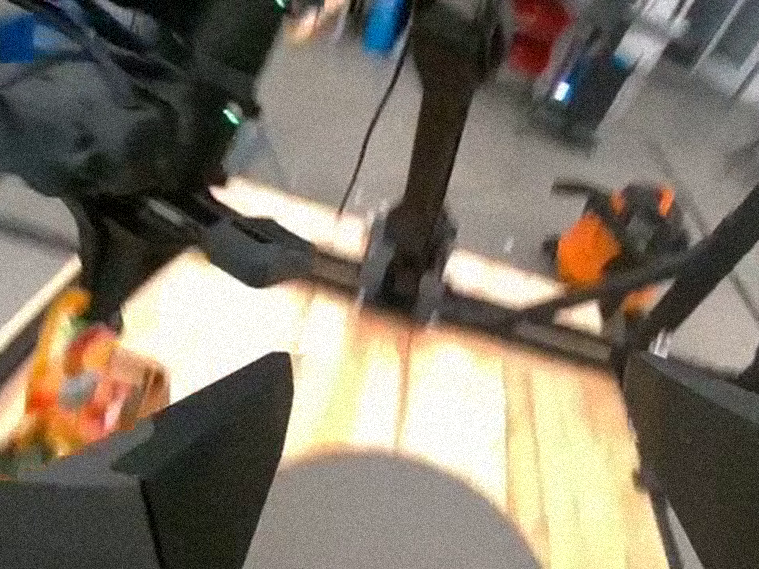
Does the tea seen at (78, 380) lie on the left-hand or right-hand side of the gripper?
left

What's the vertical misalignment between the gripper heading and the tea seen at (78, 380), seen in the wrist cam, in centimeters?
down by 8.5 centimeters

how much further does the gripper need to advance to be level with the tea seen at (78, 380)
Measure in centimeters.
approximately 14.4 centimeters

